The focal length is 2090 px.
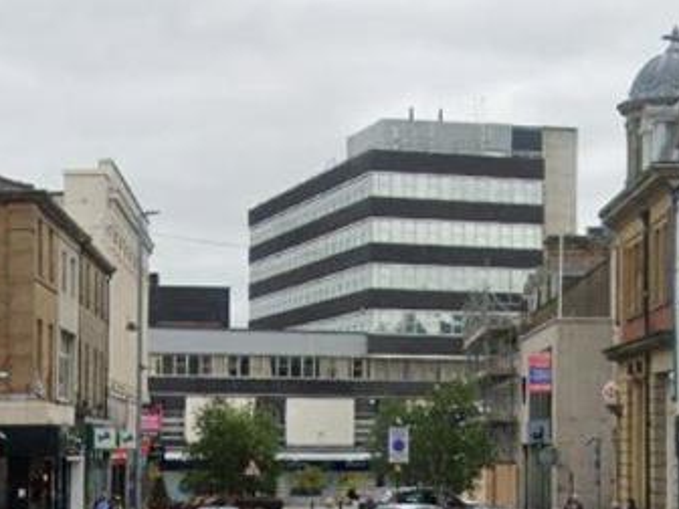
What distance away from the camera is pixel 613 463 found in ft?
231

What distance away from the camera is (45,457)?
5672cm

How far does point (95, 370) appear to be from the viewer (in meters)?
70.2

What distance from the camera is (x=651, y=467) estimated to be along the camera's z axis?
55.8m

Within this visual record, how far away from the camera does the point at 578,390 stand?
75357mm

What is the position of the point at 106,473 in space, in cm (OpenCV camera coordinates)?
(-805, 758, 7270)

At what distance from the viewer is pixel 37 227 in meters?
54.9

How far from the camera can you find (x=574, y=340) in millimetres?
75790

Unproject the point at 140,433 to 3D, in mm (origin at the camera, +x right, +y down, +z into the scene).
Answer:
(-7267, 6547, 76913)

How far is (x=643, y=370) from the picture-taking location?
56932 mm

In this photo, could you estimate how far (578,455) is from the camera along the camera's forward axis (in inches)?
2980
